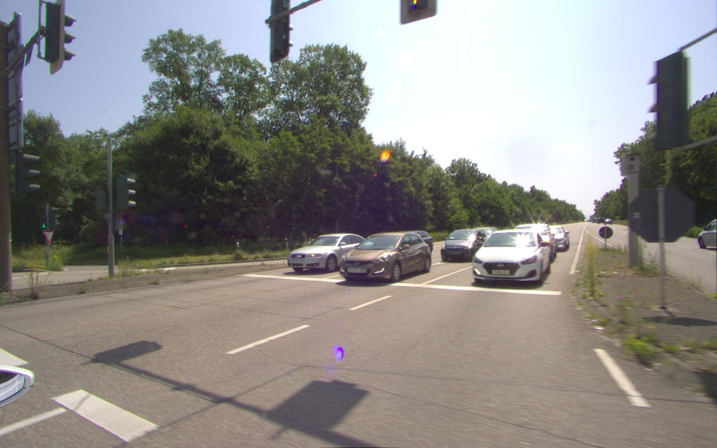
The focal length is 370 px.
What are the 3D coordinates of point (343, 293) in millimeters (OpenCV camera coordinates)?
(-408, 1532, 9330)

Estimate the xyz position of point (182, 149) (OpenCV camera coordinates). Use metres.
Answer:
(-13.24, -5.88, 27.47)

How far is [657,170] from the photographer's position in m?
54.3

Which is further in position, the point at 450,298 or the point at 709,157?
the point at 709,157

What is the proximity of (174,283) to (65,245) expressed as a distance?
987 inches

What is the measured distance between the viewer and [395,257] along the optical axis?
10961mm

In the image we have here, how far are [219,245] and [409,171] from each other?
18.6m

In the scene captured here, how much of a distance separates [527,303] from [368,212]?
2851cm

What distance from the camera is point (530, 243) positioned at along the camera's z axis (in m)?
10.8

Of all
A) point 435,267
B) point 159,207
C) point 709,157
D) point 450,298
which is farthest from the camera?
point 709,157

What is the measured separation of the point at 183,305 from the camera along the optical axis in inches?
320

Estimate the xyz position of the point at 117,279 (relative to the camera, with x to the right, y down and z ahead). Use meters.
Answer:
(-7.88, 1.51, 11.96)

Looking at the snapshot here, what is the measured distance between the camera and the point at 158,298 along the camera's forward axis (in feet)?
29.8

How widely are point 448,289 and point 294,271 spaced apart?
7.39 meters

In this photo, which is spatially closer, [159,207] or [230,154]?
[159,207]

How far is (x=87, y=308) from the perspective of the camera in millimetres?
7894

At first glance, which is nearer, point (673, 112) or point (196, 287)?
point (673, 112)

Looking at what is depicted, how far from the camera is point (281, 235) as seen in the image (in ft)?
101

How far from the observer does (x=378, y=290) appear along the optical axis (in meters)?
9.69

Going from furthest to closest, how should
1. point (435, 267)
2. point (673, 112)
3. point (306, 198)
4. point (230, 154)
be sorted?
point (306, 198) → point (230, 154) → point (435, 267) → point (673, 112)

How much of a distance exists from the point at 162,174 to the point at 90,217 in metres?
11.9

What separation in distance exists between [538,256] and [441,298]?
3.28 meters

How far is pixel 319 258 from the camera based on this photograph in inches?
539
